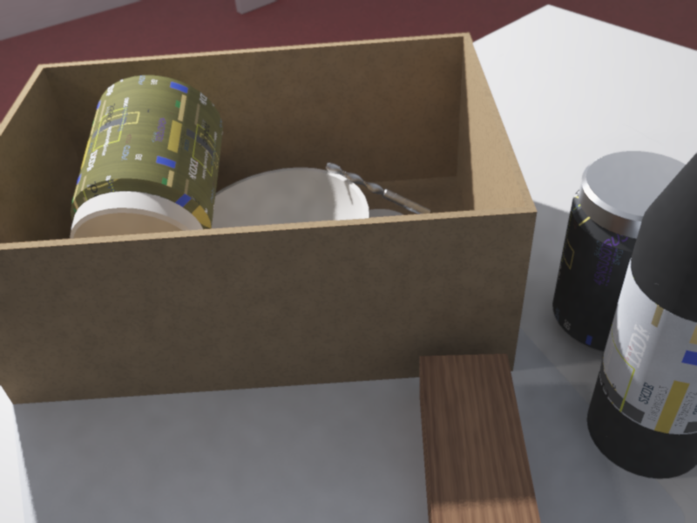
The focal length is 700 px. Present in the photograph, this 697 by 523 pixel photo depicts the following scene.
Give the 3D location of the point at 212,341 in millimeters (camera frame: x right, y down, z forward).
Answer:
(-76, 44, 385)

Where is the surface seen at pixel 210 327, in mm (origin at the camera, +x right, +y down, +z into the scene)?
(-75, 36, 378)

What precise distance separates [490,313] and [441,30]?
2.112 m

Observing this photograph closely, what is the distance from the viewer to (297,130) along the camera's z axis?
0.522 meters

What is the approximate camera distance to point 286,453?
38.0 centimetres

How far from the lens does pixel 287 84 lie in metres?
0.496

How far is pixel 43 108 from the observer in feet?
1.569

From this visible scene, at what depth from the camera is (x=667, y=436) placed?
331mm

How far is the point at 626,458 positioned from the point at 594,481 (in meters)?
0.020

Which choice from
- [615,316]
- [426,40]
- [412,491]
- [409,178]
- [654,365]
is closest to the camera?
[654,365]

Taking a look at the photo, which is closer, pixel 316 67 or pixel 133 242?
pixel 133 242

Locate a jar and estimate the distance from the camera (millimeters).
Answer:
(149, 161), 390 millimeters

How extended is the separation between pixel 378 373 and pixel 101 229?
0.582 feet

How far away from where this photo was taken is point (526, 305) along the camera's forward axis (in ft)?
1.479

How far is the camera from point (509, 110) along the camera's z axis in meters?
0.630

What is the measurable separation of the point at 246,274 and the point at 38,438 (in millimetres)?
164

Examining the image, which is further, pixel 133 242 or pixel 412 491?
pixel 412 491

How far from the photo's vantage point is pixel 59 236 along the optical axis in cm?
48.9
